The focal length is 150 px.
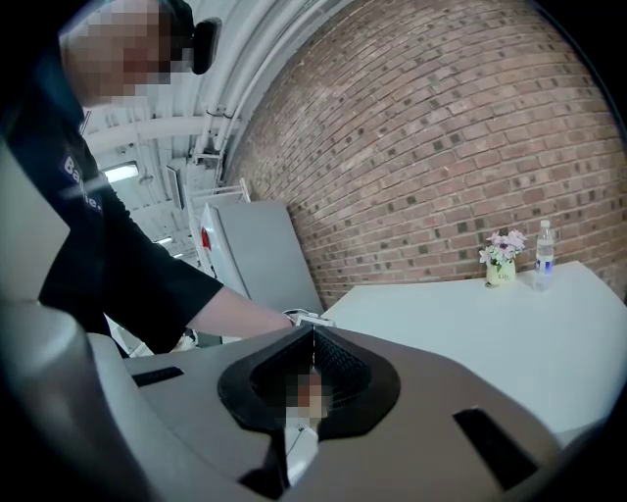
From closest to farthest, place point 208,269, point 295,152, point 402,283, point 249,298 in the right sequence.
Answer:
point 402,283 → point 249,298 → point 295,152 → point 208,269

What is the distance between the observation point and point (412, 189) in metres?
0.560

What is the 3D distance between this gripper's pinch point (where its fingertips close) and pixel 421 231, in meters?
0.709

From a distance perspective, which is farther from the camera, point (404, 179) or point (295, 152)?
point (295, 152)

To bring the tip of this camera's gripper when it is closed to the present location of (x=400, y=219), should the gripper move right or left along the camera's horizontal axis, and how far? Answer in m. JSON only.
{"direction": "right", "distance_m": 0.414}

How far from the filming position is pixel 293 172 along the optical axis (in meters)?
1.010

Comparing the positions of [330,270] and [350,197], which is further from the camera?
[330,270]

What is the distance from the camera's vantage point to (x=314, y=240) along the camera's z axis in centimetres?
107.8

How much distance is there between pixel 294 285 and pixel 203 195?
124.5cm

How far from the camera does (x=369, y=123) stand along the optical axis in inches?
22.15

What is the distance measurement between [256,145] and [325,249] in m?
1.241

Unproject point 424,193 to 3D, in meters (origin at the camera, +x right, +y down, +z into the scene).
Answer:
(0.475, -0.256, 0.531)

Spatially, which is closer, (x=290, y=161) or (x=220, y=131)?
(x=290, y=161)

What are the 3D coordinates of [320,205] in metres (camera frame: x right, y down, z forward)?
(0.040, -0.310, 0.940)

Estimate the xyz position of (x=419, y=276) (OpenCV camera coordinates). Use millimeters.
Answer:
(527, 120, 650)

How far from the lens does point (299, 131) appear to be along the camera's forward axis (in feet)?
2.793

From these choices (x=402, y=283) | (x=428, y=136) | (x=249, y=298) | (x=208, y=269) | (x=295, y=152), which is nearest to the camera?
(x=428, y=136)

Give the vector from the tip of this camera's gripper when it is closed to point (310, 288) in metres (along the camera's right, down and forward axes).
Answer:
(-0.028, 0.222, 1.014)

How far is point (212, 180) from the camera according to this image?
1.924 m

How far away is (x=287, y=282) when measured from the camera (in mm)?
1003

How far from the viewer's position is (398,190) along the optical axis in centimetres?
60.4

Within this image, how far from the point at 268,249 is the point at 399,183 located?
82.8cm

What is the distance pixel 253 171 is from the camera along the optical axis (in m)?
1.385

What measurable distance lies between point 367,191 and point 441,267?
514 mm

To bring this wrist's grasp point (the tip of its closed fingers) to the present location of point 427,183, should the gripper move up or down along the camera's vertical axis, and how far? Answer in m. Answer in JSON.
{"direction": "up", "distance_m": 0.348}

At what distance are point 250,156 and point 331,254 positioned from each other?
4.461 feet

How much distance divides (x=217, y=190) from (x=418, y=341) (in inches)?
70.41
